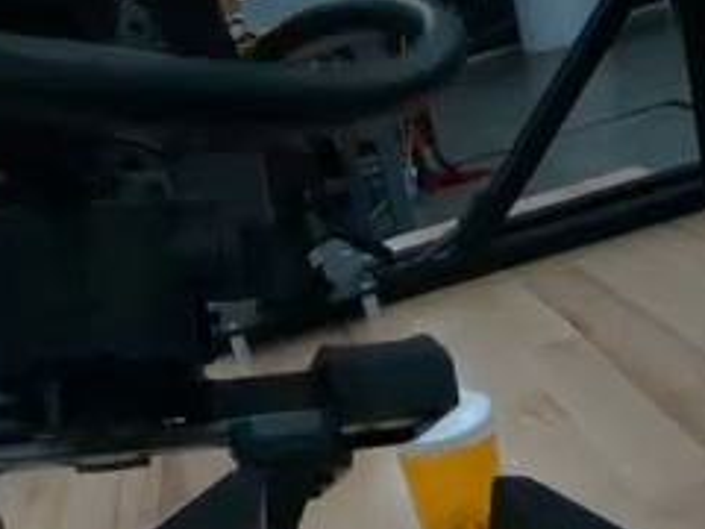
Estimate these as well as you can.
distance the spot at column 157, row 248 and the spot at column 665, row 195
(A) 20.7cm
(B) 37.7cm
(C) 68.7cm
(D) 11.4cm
C
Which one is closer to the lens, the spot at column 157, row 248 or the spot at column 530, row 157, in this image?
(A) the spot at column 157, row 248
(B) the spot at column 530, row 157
A
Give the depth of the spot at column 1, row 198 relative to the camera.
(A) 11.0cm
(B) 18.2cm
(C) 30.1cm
B
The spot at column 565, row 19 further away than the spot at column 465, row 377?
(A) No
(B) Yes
B
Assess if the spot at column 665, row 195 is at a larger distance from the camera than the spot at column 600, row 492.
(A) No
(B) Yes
B
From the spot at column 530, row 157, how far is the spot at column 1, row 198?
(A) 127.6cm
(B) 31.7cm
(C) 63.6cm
C
